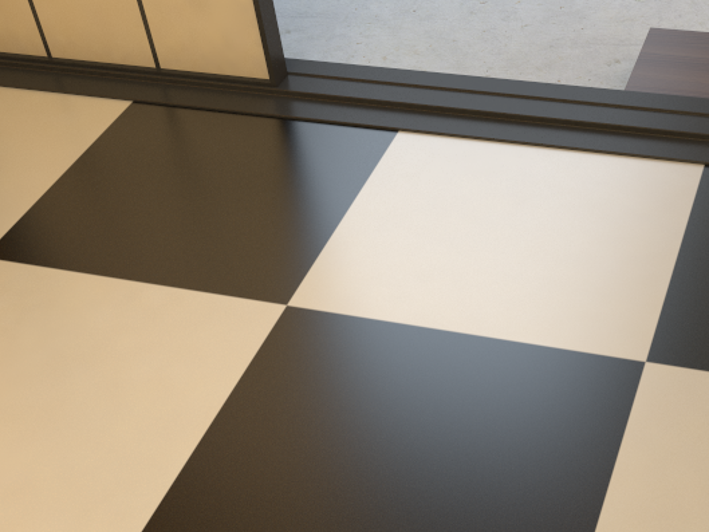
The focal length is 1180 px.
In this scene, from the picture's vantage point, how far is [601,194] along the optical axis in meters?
2.32

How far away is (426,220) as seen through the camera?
233cm

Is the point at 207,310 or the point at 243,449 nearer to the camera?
the point at 243,449

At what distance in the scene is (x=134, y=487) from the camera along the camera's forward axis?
1.89 meters

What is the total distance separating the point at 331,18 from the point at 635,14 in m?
0.83

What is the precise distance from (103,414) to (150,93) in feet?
3.46

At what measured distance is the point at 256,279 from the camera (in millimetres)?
2259

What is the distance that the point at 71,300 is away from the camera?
228 centimetres

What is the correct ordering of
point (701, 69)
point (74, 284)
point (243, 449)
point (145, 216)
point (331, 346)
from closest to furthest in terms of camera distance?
point (243, 449), point (331, 346), point (74, 284), point (145, 216), point (701, 69)

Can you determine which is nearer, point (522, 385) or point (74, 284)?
point (522, 385)

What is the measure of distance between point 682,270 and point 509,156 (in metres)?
0.51

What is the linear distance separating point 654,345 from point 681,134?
24.9 inches

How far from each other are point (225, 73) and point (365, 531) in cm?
140

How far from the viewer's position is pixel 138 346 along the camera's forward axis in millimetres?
2153

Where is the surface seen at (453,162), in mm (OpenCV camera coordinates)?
(208, -214, 2476)

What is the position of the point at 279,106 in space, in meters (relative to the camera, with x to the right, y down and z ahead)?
(-0.17, -0.36, 2.73)

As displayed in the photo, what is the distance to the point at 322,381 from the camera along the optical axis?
2015 millimetres

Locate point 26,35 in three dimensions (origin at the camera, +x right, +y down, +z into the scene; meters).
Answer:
(-0.79, -0.55, 2.99)

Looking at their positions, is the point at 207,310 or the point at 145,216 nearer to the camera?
the point at 207,310

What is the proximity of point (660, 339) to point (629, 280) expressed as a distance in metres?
0.17

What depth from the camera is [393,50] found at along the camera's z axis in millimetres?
3159

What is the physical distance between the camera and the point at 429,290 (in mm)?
2163

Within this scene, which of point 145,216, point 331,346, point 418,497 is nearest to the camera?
point 418,497
